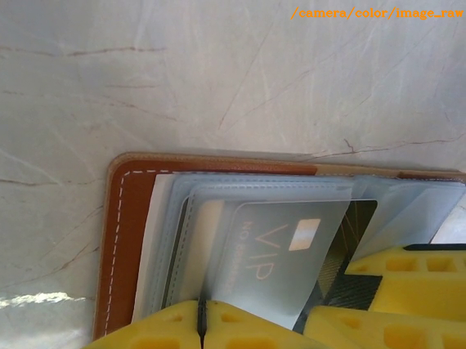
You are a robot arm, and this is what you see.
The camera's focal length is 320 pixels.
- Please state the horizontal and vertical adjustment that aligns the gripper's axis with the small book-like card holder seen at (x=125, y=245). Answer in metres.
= left: 0.019 / up: 0.028
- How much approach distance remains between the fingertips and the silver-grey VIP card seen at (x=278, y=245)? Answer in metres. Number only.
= 0.014
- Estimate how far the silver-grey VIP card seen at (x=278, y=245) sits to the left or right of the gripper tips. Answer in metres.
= right: 0.023
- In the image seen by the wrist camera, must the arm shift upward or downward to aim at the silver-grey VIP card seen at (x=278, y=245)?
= up
